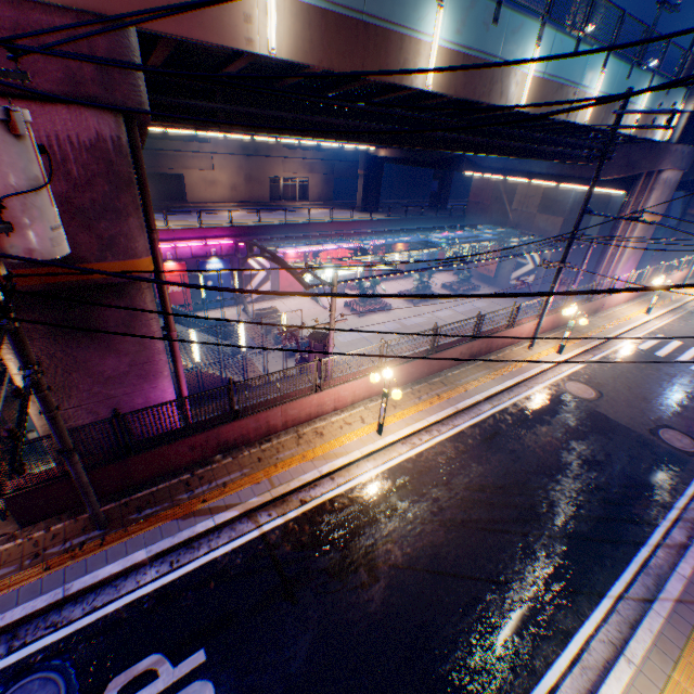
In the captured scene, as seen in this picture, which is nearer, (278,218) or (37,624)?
(37,624)

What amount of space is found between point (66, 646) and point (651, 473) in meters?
14.8

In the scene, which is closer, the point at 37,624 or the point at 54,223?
the point at 54,223

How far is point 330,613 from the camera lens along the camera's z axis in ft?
22.1

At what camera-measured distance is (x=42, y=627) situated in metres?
6.21

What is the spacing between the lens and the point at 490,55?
37.4 feet

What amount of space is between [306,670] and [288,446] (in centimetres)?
501

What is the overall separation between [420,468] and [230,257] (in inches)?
1039

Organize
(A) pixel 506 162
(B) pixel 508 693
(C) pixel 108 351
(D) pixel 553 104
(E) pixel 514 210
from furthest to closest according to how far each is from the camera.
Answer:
(E) pixel 514 210 > (A) pixel 506 162 > (C) pixel 108 351 > (B) pixel 508 693 > (D) pixel 553 104

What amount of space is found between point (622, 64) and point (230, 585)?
952 inches

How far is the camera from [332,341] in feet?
42.2

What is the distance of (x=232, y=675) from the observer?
585 cm

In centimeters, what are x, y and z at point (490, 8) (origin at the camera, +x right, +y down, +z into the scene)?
(439, -1035, 1060)

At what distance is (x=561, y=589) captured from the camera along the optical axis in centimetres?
742

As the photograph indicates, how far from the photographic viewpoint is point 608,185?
24547 mm

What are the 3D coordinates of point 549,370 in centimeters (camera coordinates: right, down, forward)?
(890, 103, 1527)

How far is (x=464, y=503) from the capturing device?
9.09 metres

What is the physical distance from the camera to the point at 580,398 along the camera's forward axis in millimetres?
13617

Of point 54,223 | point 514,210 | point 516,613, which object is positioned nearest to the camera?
point 54,223

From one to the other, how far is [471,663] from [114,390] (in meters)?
9.70

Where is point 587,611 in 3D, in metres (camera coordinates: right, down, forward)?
(4.91, 5.40, 7.09)

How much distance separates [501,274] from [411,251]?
2008 centimetres

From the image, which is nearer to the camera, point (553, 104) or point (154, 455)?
point (553, 104)
